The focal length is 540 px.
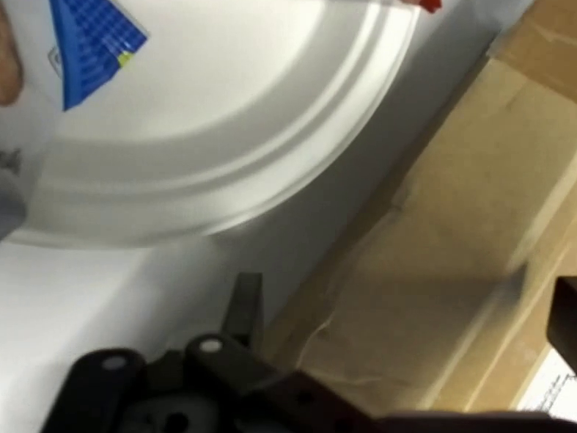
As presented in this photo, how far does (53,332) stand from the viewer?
0.167 m

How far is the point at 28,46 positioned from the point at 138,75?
0.132ft

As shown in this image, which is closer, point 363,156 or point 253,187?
point 253,187

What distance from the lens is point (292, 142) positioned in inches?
7.23

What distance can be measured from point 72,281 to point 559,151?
15.7 centimetres

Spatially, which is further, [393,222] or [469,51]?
[469,51]

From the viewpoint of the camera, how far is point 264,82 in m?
0.191

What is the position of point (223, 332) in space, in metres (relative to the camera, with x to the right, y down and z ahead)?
(-0.015, 0.027, 0.123)

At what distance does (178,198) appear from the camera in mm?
167

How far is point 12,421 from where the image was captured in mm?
164

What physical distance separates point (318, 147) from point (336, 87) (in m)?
0.024

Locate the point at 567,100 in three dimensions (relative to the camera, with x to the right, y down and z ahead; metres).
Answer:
(0.091, -0.038, 0.174)

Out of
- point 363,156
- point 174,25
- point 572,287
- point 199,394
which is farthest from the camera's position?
point 363,156

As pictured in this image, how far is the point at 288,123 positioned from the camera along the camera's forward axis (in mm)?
186

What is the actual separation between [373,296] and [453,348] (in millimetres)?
26

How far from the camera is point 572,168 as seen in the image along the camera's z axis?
0.167 meters

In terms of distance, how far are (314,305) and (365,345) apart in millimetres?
19

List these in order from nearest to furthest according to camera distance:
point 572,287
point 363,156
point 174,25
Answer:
point 572,287
point 174,25
point 363,156

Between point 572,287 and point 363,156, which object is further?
point 363,156

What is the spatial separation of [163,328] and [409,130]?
0.130 metres

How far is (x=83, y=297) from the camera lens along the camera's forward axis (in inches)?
6.72

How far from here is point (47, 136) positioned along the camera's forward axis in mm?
138

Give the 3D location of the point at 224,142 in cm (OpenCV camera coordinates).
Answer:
(-2.1, -2.5, 18.1)
